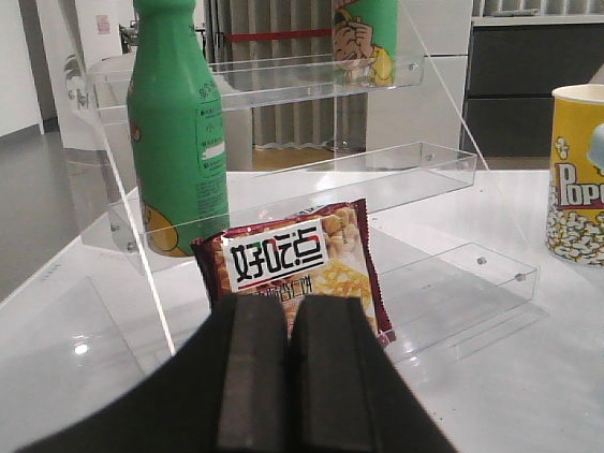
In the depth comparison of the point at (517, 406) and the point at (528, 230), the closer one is the point at (517, 406).
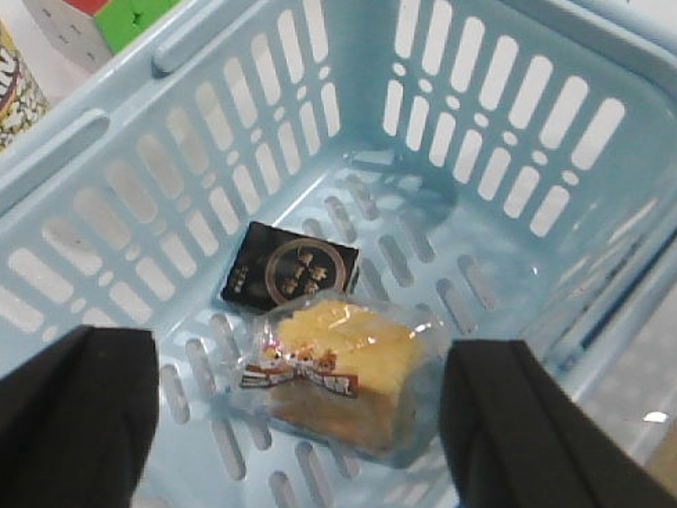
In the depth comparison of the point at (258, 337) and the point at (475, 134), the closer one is the point at (258, 337).
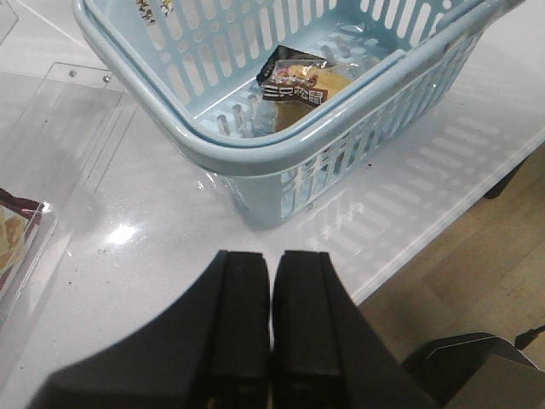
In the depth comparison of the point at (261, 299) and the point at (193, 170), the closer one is the point at (261, 299).
